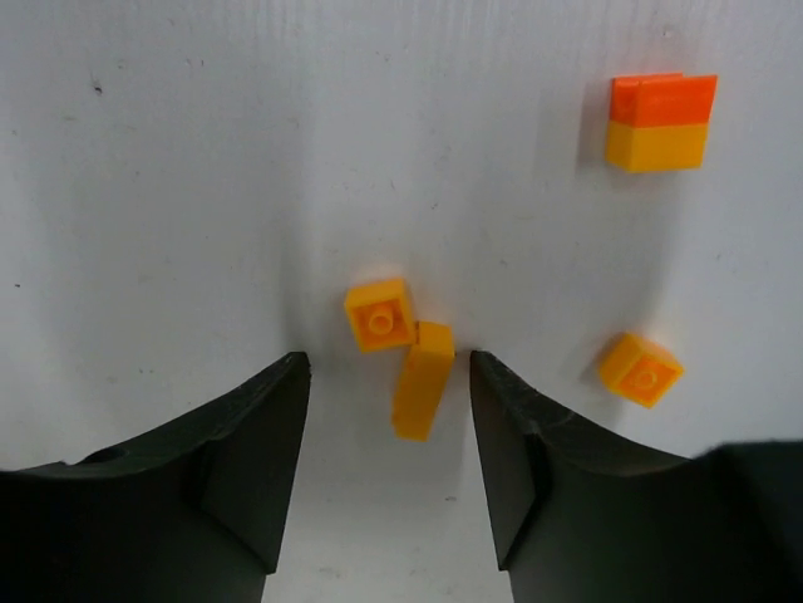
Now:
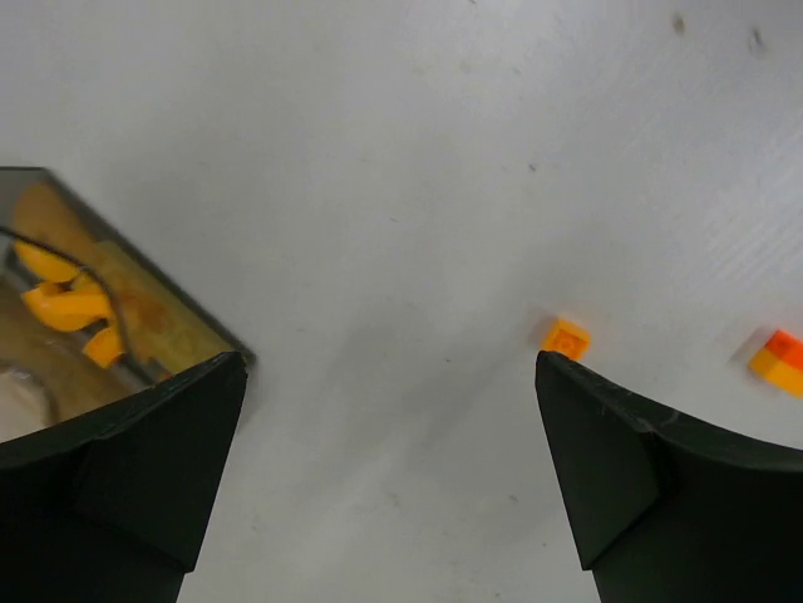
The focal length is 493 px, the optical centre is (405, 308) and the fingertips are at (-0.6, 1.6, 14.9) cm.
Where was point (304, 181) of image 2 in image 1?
out of view
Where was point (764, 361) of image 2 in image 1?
[619, 141]
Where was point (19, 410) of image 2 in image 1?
out of view
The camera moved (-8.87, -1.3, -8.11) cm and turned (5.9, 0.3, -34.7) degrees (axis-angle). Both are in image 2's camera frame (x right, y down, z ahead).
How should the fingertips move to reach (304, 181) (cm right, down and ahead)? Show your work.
Match in image 1: out of view, so can't triangulate
Depth ≈ 22.7 cm
Right of the camera = (x - centre x) × depth / focal length = (304 - 405) × 22.7 / 493 = -4.7 cm
Down from the camera = (y - centre y) × depth / focal length = (181 - 308) × 22.7 / 493 = -5.8 cm
From the fingertips = (right, down, depth) - fingertips = (-4.7, -5.8, 22.7) - (-0.6, 1.6, 14.9) = (-4.1, -7.4, 7.8) cm
Would closing now pinch that exact spot? no
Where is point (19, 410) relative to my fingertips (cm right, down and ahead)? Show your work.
Match in image 1: out of view, so can't triangulate
Depth ≈ 25.8 cm
Right of the camera ≈ -20.5 cm
Down from the camera ≈ 5.4 cm
From the fingertips = (right, down, depth) - fingertips = (-20.5, 5.4, 25.8) - (-0.6, 1.6, 14.9) = (-19.9, 3.8, 10.9) cm
Would closing now pinch that exact spot? no
